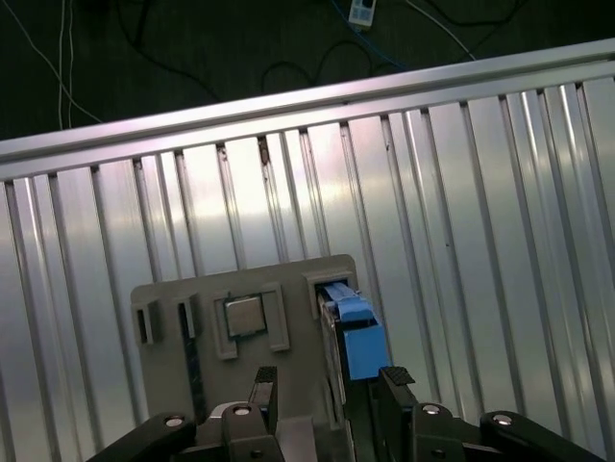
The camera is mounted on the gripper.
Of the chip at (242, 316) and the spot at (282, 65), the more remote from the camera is the spot at (282, 65).
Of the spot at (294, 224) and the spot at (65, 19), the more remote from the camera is the spot at (65, 19).
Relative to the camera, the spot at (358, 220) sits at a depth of 36.5 cm.
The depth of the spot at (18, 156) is 35.6 cm.
